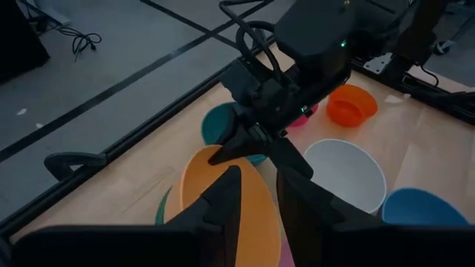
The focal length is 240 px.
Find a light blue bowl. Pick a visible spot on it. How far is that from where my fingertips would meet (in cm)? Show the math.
Where the fingertips would meet: at (261, 177), depth ≈ 11.0 cm
Light blue bowl: at (413, 207), depth ≈ 42.8 cm
Ahead = object depth - fingertip depth = 42.8 - 11.0 = 31.8 cm
Right of the fingertips ≈ 30.3 cm
Down from the fingertips ≈ 11.0 cm
Straight-line distance = √(ahead² + right² + down²) = √(31.8² + 30.3² + 11.0²) = 45.3 cm
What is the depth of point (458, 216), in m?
0.40
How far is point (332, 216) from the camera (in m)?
0.06
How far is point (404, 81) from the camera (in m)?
0.71
